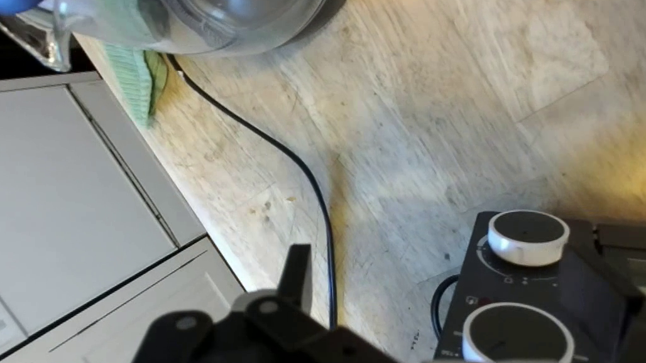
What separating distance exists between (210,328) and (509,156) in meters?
0.261

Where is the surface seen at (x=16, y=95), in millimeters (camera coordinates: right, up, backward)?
(-814, 229, -1293)

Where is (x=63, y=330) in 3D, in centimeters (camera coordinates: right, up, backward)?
(-63.2, -36.6, -115.5)

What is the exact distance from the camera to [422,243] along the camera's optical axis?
36.2cm

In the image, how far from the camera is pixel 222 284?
63.21 inches

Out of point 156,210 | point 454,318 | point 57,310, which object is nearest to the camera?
point 454,318

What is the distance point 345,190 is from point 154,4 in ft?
0.647

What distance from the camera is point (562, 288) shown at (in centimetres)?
15.3

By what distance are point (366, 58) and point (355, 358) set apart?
0.281 metres

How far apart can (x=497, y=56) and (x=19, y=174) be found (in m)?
1.264

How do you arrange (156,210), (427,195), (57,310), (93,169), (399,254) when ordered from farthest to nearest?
(156,210), (93,169), (57,310), (399,254), (427,195)

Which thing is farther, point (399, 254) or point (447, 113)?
point (399, 254)

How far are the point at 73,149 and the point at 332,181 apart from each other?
1.202 m

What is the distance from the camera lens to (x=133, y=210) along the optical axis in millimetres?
1423

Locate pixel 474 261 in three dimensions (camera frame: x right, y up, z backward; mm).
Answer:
(85, -45, -254)

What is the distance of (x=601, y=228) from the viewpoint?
0.259 meters

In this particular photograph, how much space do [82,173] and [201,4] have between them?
1234mm

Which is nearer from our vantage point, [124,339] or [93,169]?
[124,339]

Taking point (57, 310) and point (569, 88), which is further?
point (57, 310)

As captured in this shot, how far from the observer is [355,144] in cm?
36.2

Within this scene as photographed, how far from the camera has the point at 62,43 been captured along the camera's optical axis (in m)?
0.212

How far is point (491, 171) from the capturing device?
0.320 meters

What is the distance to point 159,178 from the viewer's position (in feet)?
5.073
